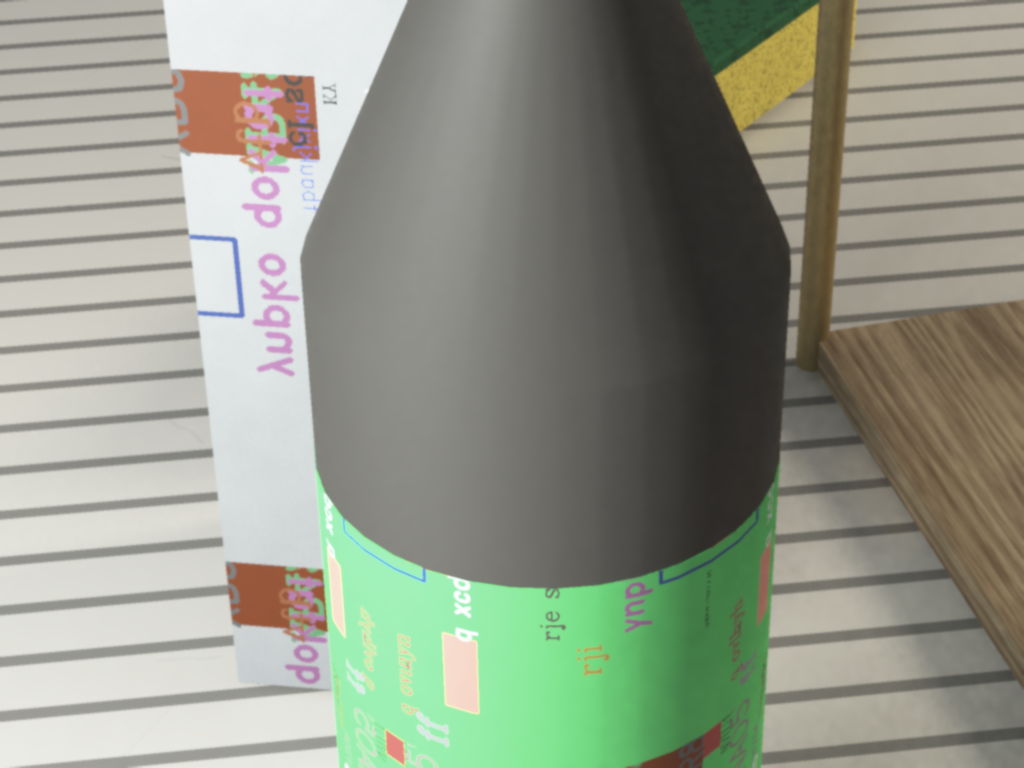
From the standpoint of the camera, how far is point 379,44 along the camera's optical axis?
459mm

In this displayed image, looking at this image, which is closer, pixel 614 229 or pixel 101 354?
pixel 614 229

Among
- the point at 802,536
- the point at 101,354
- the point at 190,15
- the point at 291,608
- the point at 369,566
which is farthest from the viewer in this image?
the point at 101,354

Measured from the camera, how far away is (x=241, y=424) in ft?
1.70

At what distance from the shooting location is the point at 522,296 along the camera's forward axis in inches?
13.14

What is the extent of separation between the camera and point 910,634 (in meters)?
0.57

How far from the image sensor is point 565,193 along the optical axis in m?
0.33

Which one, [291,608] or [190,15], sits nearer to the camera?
[190,15]

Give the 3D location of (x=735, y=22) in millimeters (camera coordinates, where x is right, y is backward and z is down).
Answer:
(72, -766, -117)

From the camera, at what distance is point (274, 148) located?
1.560ft

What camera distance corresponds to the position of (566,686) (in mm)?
369

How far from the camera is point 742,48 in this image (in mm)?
755

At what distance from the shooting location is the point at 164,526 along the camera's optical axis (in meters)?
0.61

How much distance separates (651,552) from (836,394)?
11.86 inches

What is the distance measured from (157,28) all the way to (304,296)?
50.6 cm

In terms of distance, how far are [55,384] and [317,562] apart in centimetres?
15.8

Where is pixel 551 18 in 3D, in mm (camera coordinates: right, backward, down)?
(5, -326, -50)

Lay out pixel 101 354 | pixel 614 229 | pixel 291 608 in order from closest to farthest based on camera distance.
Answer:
pixel 614 229 → pixel 291 608 → pixel 101 354

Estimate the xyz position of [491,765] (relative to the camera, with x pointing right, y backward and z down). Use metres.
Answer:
(-0.003, -0.380, 0.061)

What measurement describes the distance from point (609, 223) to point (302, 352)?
0.595 ft

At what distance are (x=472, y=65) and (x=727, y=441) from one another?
0.230 ft

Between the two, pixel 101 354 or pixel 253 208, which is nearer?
pixel 253 208

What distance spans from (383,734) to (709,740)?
0.05m
